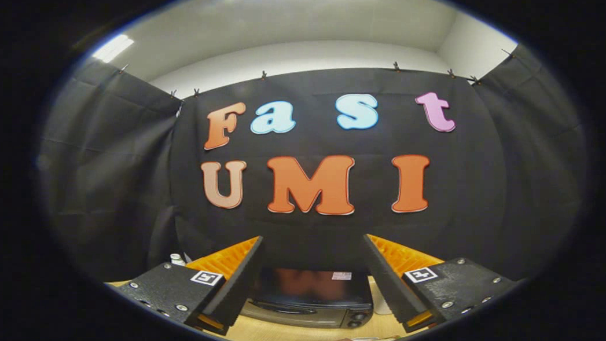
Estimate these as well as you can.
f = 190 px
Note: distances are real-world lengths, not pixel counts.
How much distance lies between the spot at pixel (175, 183) and the spot at pixel (276, 234), point to point?
0.815 m
What is the Euclidean distance between the spot at pixel (211, 177) and the spot at pixel (267, 219)?
0.425 m
how far away is the spot at pixel (350, 101) from the camera in this shot
0.839 m
Any idea how far the spot at pixel (470, 131) is from the spot at pixel (350, 101)?
0.677 m
What's the range from the camera to the spot at pixel (231, 199)?
0.936 m
the depth at the spot at pixel (175, 183)?
1.073 m
How far does the spot at pixel (470, 131) lie from the point of view of this shot?
0.672 m
depth of the spot at pixel (211, 177)
0.986 m
